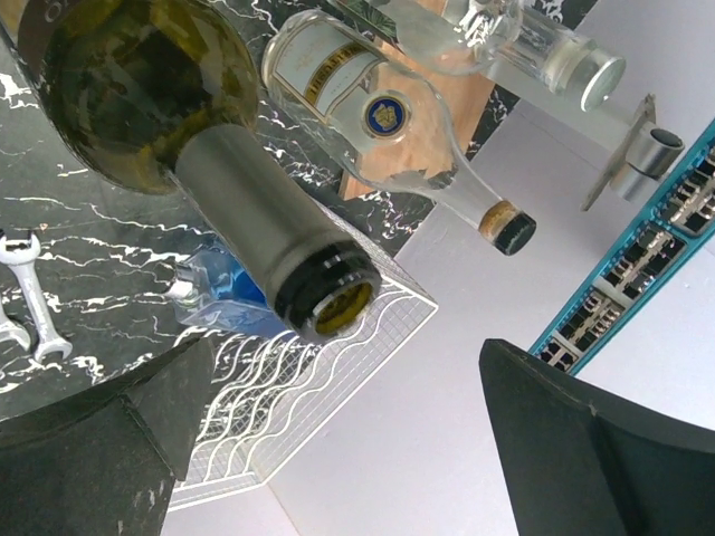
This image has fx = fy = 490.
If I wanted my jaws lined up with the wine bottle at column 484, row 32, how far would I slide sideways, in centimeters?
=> right by 8.7
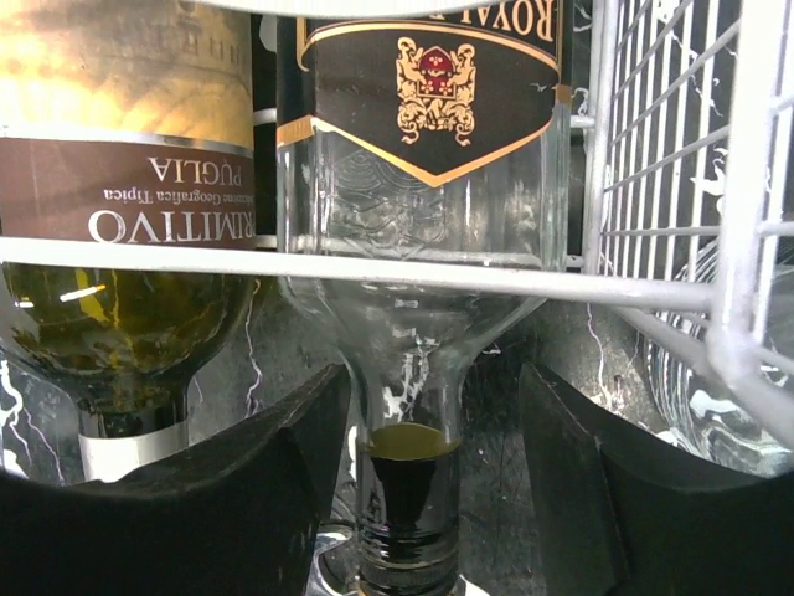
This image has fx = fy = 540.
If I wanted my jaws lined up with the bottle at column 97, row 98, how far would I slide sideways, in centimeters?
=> left by 7.3
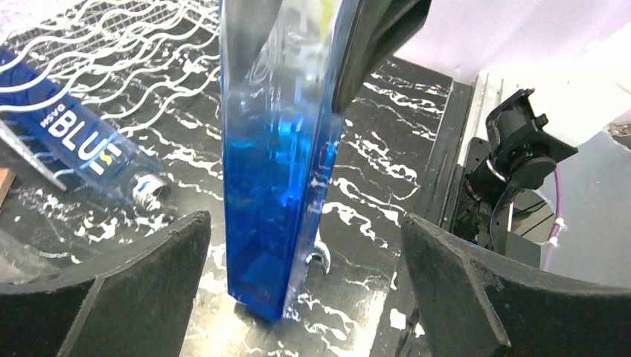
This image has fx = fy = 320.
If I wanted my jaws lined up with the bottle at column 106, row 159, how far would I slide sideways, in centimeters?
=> left by 20.9
